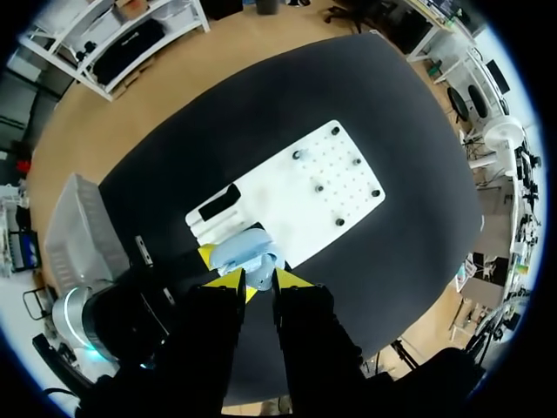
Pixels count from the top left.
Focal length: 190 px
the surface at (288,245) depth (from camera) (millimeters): 267
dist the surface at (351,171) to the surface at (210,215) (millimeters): 225
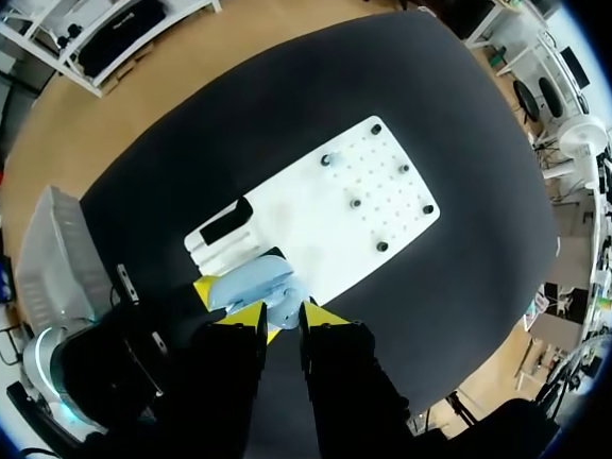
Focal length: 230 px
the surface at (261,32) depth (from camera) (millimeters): 998
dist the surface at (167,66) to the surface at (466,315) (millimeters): 1833
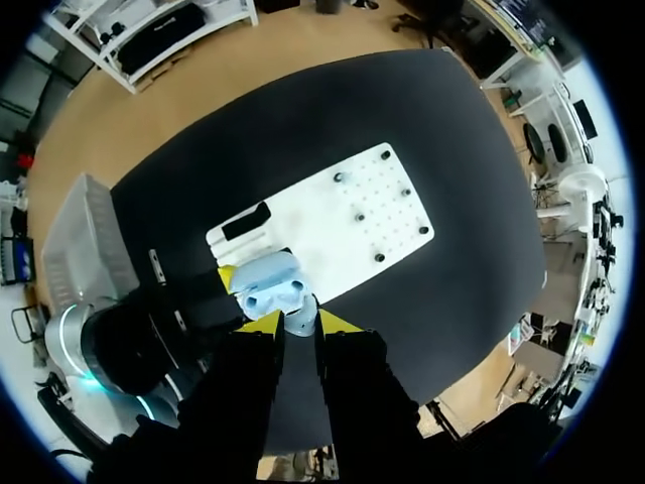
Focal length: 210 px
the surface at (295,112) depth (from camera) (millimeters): 285
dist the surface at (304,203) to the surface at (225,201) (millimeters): 112
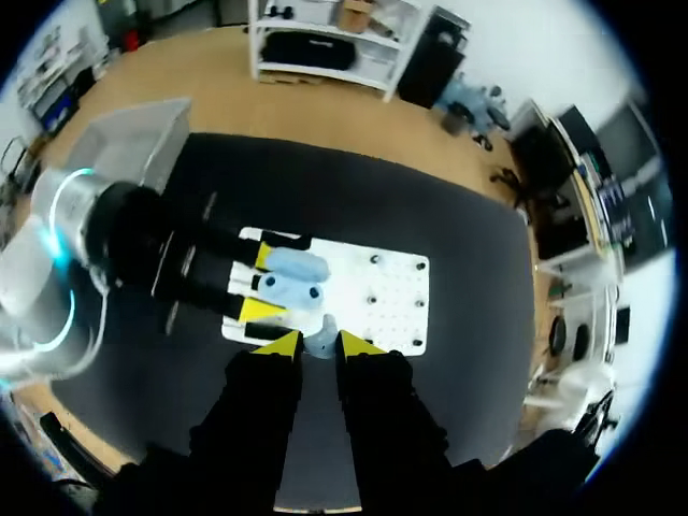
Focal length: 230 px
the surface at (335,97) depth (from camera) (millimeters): 1477
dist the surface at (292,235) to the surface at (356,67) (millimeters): 1806
